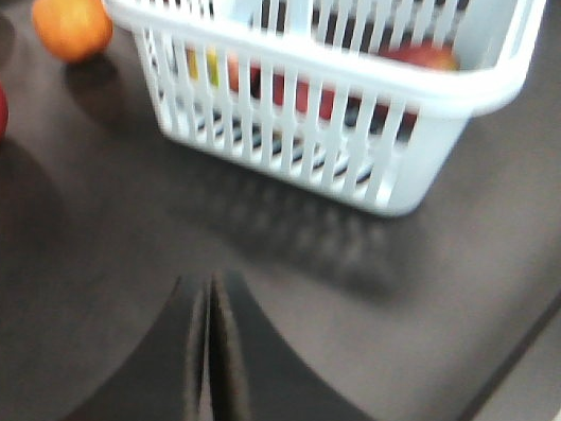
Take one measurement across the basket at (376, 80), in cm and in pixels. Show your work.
Actual size ≈ 24.6 cm
Endpoints: (146, 80), (524, 80)
Size in pixels = 524 - 146 = 378 px
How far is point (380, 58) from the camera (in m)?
0.417
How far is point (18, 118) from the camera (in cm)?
48.8
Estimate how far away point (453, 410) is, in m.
0.299
